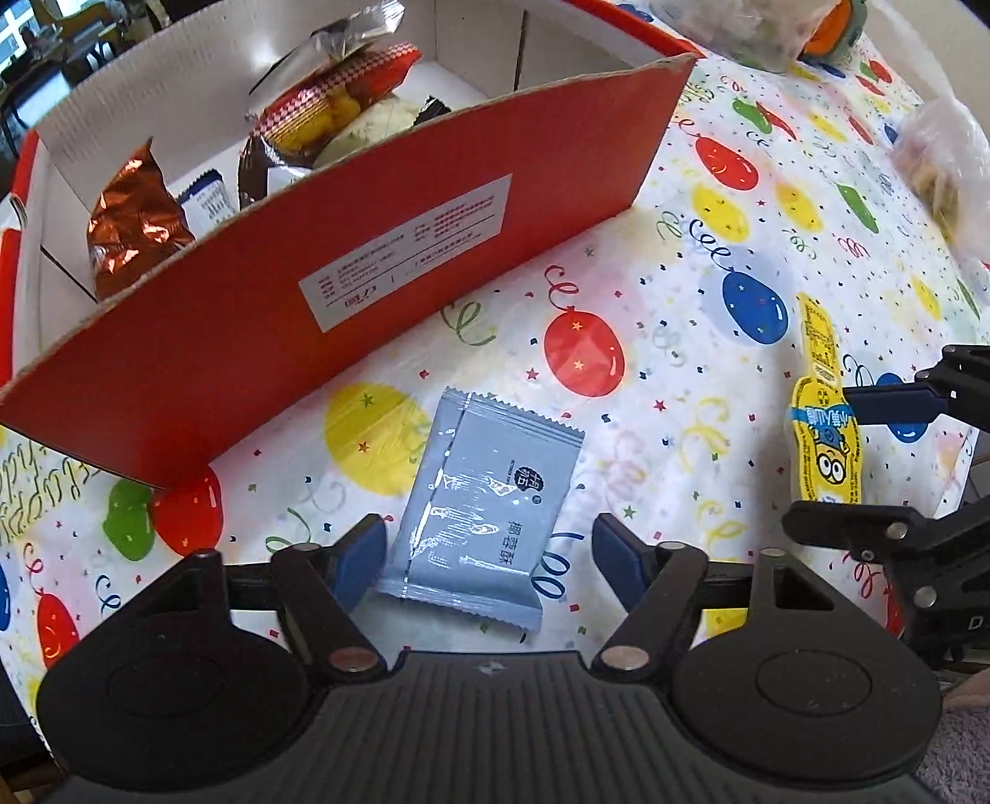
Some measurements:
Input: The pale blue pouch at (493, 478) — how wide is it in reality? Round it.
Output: 5 cm.
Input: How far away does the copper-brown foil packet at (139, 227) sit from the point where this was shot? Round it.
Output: 15 cm.
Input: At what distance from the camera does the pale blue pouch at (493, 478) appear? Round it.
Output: 17 cm.
